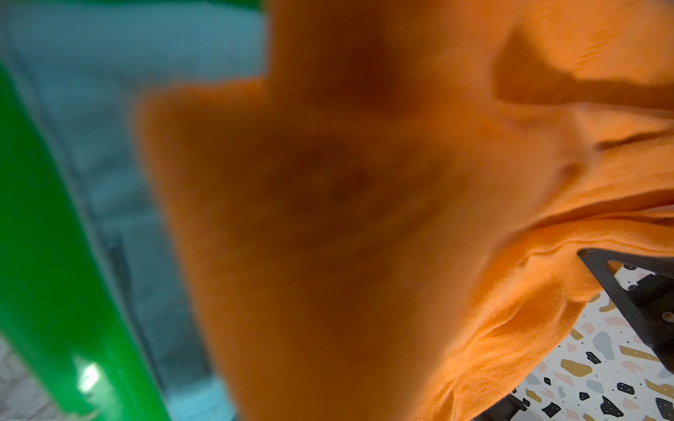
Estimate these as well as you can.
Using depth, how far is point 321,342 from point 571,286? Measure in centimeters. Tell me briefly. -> Going straight from point 321,342 to point 571,286 covers 21 cm.
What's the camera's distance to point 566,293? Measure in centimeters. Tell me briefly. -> The z-distance from the camera to point 566,293 is 17 cm.
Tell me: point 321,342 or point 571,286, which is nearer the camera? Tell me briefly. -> Of point 321,342 and point 571,286, the one in front from the camera's view is point 321,342.
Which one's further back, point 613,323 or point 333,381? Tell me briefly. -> Of the two, point 613,323 and point 333,381, the farther is point 613,323.
